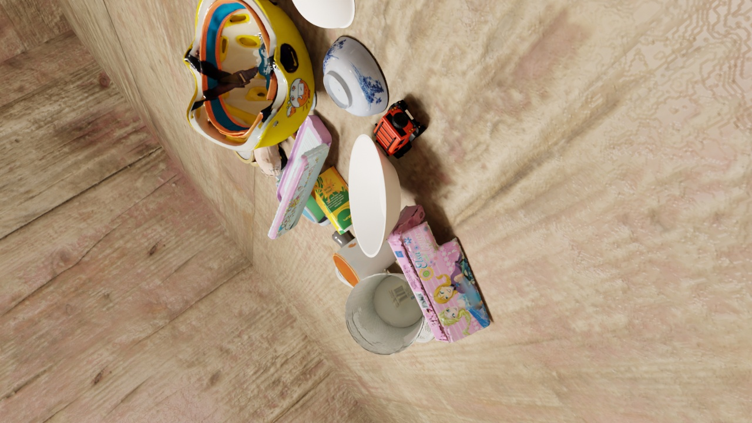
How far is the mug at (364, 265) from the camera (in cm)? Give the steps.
Opposite edges: (336, 273), (389, 245)
Actual span ≈ 11.1 cm
Apparent span = √((389 − 336)² + (273 − 245)²) = 60 px
Focal length ≈ 540 px
Distance from the camera = focal length × actual span ÷ apparent span = 540 × 11.1 ÷ 60 = 99.9 cm
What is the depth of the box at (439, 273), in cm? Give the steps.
Opposite edges: (405, 206), (468, 335)
Actual span ≈ 22.1 cm
Apparent span = √((468 − 405)² + (335 − 206)²) = 144 px
Distance from the camera = focal length × actual span ÷ apparent span = 540 × 22.1 ÷ 144 = 82.9 cm
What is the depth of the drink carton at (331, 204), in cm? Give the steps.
Opposite edges: (318, 176), (351, 224)
Actual span ≈ 11.2 cm
Apparent span = √((351 − 318)² + (224 − 176)²) = 58 px
Distance from the camera = focal length × actual span ÷ apparent span = 540 × 11.2 ÷ 58 = 104.3 cm
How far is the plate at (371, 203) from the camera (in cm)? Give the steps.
Opposite edges: (364, 134), (374, 257)
Actual span ≈ 17.6 cm
Apparent span = √((374 − 364)² + (257 − 134)²) = 123 px
Distance from the camera = focal length × actual span ÷ apparent span = 540 × 17.6 ÷ 123 = 77.3 cm
